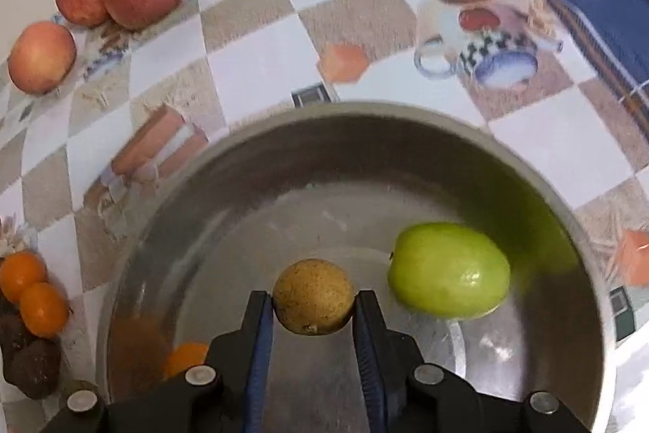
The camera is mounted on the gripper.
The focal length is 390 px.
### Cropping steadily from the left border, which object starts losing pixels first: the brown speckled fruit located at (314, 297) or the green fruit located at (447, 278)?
the brown speckled fruit

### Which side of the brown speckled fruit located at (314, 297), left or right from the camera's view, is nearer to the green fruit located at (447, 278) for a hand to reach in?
right

